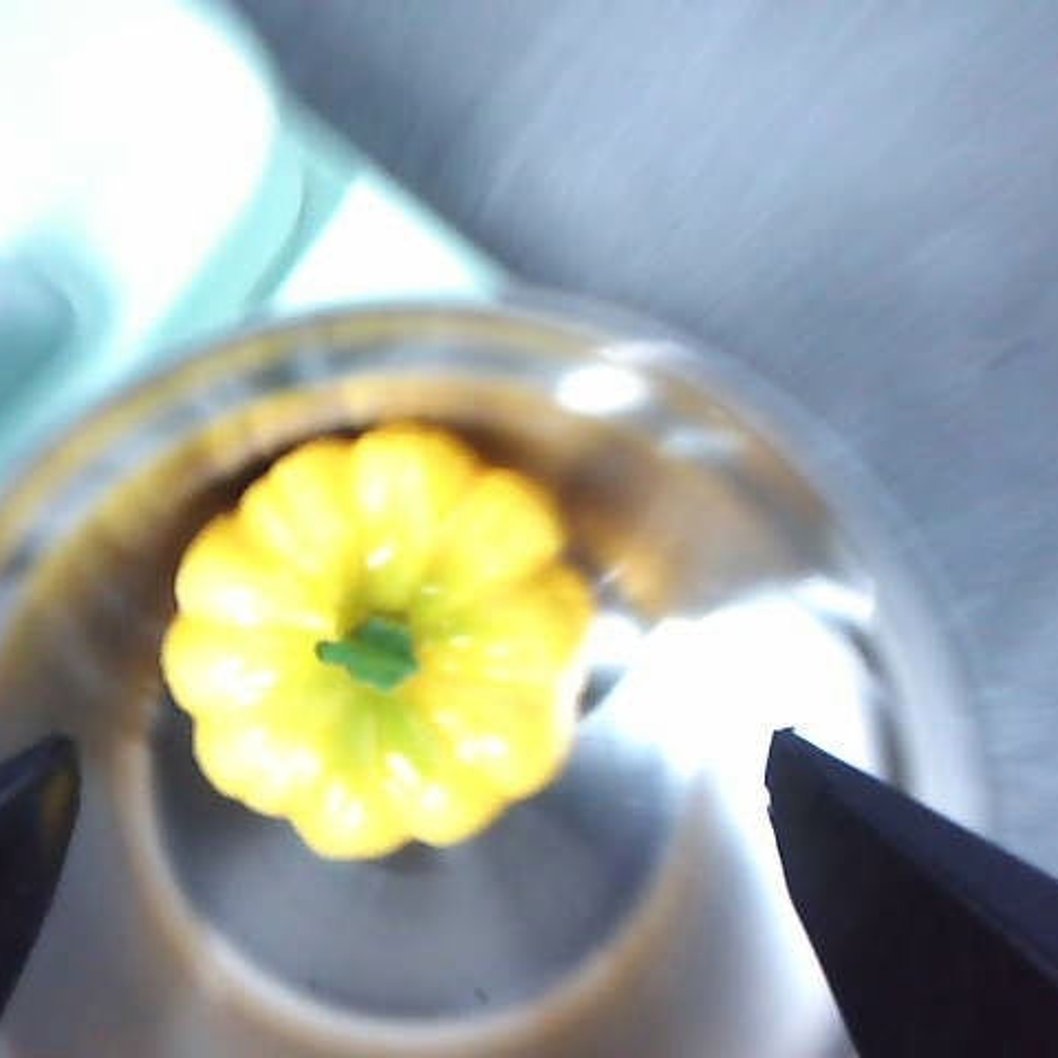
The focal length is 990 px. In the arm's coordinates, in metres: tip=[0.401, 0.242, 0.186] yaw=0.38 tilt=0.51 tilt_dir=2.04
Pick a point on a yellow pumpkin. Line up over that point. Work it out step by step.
Yellow pumpkin: pixel (375, 640)
Going straight down, the gripper lands at: (436, 736)
Offset right in the image ≈ -0.010 m
Offset up in the image ≈ 0.015 m
Image right, in the arm's axes = (cos(yaw), sin(yaw)) = (cos(0.38), sin(0.38)) = (0.929, 0.371)
Image up, in the arm's axes = (-sin(yaw), cos(yaw)) = (-0.371, 0.929)
Move = offset right * image right + offset up * image up = -0.010 * (0.929, 0.371) + 0.015 * (-0.371, 0.929) = (-0.015, 0.010) m
New position = tip + move = (0.401, 0.242) + (-0.015, 0.010) = (0.386, 0.252) m
Length of the move = sqrt((-0.015)^2 + 0.010^2) = 0.018 m
Already lined up (within 0.02 m)? 0.018 < 0.02, so yes
